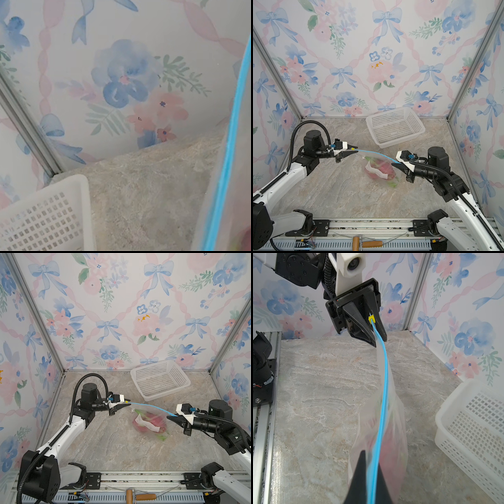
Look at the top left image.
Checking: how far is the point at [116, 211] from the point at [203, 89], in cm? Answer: 31.3 cm or so.
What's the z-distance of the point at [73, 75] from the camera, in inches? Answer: I'd say 31.1 in.
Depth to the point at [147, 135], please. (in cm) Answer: 82.1 cm, roughly.
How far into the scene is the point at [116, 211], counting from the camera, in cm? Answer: About 62.2 cm from the camera.
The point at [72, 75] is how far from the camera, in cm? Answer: Maybe 79.1 cm.
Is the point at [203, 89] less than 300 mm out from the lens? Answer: No
